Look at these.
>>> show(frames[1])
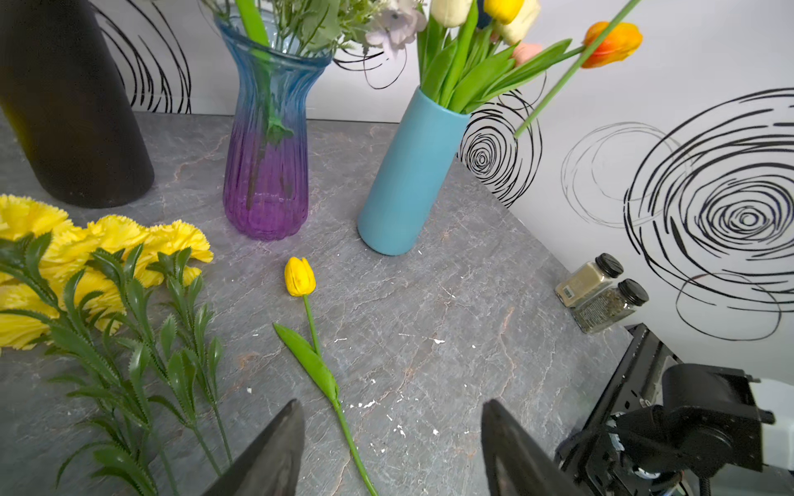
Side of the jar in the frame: right.
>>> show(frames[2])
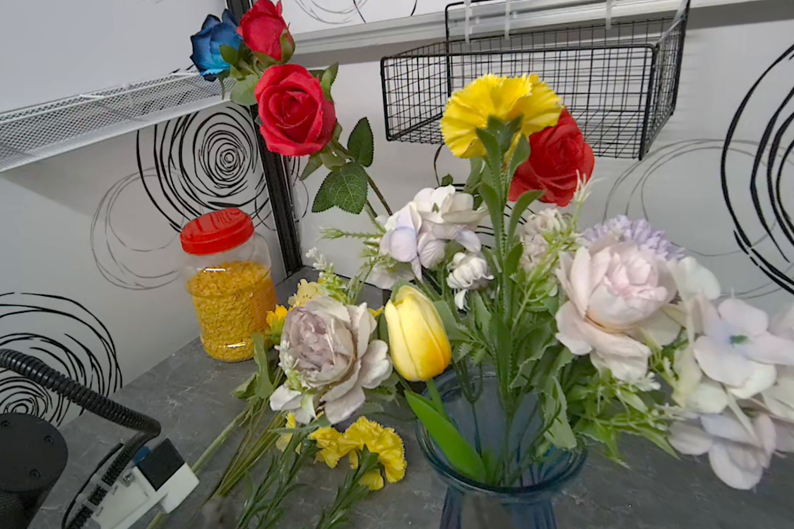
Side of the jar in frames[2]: left.
